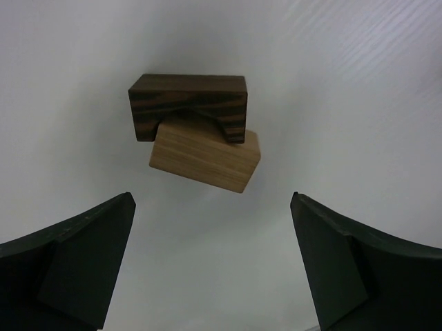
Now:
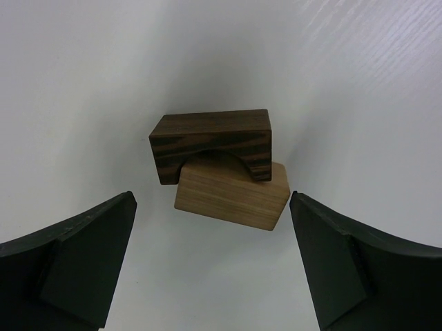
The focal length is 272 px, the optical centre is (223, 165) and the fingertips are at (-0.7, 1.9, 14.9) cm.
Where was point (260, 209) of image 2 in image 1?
[232, 171]
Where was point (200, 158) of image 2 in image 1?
[178, 117]
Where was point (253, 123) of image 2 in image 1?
[230, 85]
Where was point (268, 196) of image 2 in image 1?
[240, 158]
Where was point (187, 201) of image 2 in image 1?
[162, 160]
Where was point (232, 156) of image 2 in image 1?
[208, 117]
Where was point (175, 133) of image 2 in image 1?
[153, 89]
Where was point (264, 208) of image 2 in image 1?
[236, 170]
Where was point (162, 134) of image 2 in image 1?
[141, 89]
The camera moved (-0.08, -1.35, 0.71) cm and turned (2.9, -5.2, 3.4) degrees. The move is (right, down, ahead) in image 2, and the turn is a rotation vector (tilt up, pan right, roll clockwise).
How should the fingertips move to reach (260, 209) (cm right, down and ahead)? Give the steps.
Same point in image 1: (232, 171)
Lens distortion: small
Without the rotation = (232, 171) rotated by (-2.9, 5.2, -3.4) degrees = (258, 184)
Parallax in y = 184 - 209 = -25 px
Pixels from centre = 184 - 165 = 19 px
Depth = (focal length * move down - pixels from centre * move ahead) / parallax = (272 * (-1.35) - 19 * 0.71) / (-25) = (-367.2 - 13.49) / (-25) = -380.69 / (-25) = 15.2 cm
Right of the camera = (x - centre x) * depth / focal length = (260 - 223) * 15.2 / 272 = 2.1 cm
Down from the camera = (y - centre y) * depth / focal length = (209 - 165) * 15.2 / 272 = 2.5 cm
From the fingertips = (right, down, depth) - fingertips = (2.1, 2.5, 15.2) - (-0.7, 1.9, 14.9) = (2.8, 0.6, 0.3) cm
Is that point where the fingertips would close? maybe
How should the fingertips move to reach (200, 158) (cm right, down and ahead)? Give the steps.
Same point in image 1: (178, 117)
Lens distortion: small
Without the rotation = (178, 117) rotated by (-2.9, 5.2, -3.4) degrees = (201, 134)
Parallax in y = 134 - 158 = -24 px
Pixels from centre = 134 - 165 = -31 px
Depth = (focal length * move down - pixels from centre * move ahead) / parallax = (272 * (-1.35) - (-31) * 0.71) / (-24) = (-367.2 - (-22.01)) / (-24) = -345.19 / (-24) = 14.4 cm
Right of the camera = (x - centre x) * depth / focal length = (200 - 223) * 14.4 / 272 = -1.2 cm
Down from the camera = (y - centre y) * depth / focal length = (158 - 165) * 14.4 / 272 = -0.4 cm
From the fingertips = (right, down, depth) - fingertips = (-1.2, -0.4, 14.4) - (-0.7, 1.9, 14.9) = (-0.5, -2.3, -0.5) cm
Is that point where the fingertips would close? no
